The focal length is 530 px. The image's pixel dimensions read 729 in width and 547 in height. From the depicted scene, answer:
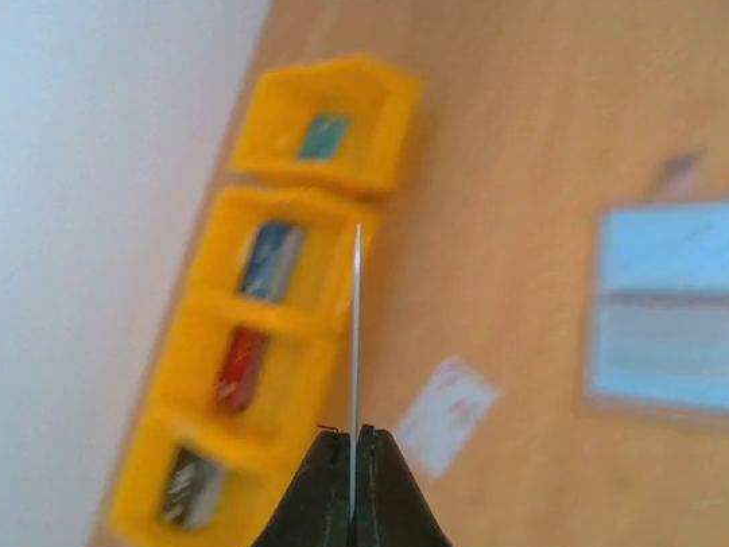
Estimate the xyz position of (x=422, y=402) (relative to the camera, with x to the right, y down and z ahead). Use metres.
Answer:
(0.049, 0.108, 0.445)

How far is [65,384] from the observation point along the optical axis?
1.960 ft

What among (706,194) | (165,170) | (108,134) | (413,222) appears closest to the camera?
(706,194)

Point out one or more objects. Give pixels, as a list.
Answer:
- credit card [355,332]

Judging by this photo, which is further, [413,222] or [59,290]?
[59,290]

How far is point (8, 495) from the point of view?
56.4 cm

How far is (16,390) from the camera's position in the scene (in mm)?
555

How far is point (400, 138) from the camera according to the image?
0.50m

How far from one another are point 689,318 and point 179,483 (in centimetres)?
48.0

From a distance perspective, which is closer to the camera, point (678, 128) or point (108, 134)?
point (678, 128)

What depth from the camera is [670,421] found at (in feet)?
1.13

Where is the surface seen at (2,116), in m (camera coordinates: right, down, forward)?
(-0.360, -0.156, 0.509)

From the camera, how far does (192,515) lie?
0.52 m

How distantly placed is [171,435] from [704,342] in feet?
1.59

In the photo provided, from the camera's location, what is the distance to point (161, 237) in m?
0.67

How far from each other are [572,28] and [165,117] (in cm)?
47.2

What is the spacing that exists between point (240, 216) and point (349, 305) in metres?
0.18

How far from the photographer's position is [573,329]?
1.297ft
